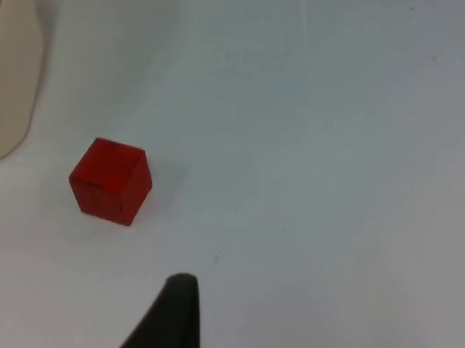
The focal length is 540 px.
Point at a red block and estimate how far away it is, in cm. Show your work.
Location: (111, 180)
Edge pixels: (74, 168), (148, 192)
Apparent span = √((148 - 74)² + (192 - 168)²) = 78 px
True span ≈ 6.6 cm
Depth = focal length × true span / apparent span = 540 × 6.6 / 78 = 45.7 cm
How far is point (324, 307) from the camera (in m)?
0.398
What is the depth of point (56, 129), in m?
0.535
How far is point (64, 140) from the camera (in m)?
0.524
